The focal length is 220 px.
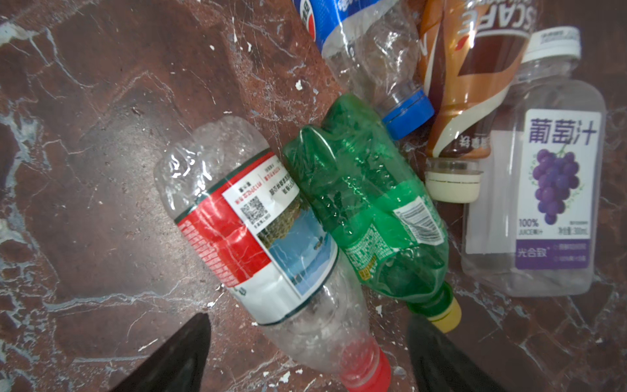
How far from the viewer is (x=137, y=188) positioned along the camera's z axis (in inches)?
6.06

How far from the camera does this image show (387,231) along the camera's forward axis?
0.462 feet

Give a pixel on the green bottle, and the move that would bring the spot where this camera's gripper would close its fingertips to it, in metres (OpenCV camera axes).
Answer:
(366, 210), offset (0.038, -0.043, 0.037)

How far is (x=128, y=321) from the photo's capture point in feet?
0.516

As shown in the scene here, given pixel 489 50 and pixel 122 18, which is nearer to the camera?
pixel 489 50

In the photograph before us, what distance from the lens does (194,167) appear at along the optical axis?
0.305 feet

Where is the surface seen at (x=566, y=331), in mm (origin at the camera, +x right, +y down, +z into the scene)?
(227, 109, 191)

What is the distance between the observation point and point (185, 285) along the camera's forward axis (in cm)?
16.0

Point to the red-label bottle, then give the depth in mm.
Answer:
[250,230], 96 mm

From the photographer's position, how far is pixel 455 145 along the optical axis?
0.139m

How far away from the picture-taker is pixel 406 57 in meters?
0.141

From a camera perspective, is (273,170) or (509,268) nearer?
(273,170)

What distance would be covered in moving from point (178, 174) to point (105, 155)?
0.337 feet

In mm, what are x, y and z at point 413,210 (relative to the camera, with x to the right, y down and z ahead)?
(61, 7, 125)

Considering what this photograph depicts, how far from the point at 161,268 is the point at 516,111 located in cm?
25.4

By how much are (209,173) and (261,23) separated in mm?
124

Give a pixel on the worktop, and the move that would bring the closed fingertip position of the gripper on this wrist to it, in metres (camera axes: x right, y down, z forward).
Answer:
[85, 170], offset (-0.149, -0.068, 0.056)

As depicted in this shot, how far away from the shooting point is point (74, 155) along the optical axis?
0.149 meters

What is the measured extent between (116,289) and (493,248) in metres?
0.260

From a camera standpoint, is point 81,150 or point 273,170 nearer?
point 273,170
